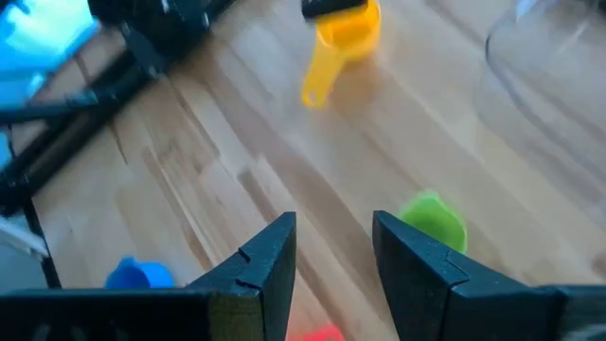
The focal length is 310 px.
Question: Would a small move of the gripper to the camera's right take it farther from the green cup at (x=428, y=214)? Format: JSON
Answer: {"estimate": "no"}

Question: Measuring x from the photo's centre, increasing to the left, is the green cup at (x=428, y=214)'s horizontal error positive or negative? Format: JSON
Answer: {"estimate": "negative"}

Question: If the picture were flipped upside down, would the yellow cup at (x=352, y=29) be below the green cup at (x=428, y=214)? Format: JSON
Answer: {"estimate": "yes"}

